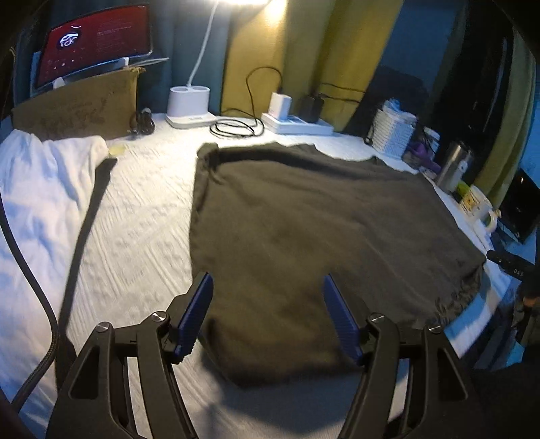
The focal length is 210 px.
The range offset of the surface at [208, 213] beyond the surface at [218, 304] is 67 millimetres.
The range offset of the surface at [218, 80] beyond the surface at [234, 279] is 219 millimetres.
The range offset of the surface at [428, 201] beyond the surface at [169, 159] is 65 millimetres.
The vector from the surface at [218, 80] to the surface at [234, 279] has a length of 437 millimetres.
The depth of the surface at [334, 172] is 325 millimetres.
